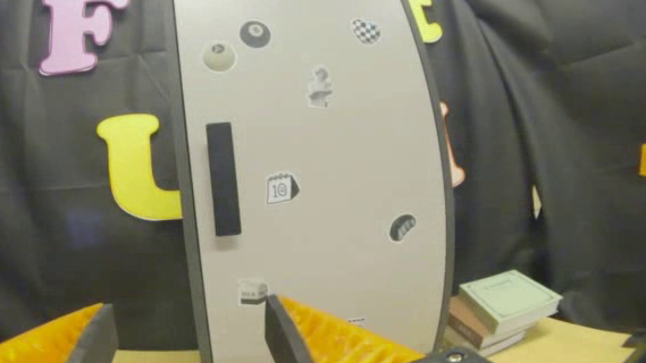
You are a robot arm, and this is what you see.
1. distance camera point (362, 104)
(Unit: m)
0.399 m
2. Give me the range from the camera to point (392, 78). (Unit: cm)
41.1 cm
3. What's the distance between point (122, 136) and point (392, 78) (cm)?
52.3 cm
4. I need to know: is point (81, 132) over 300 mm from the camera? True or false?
true
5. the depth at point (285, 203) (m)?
0.381 m
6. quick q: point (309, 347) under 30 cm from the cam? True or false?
true
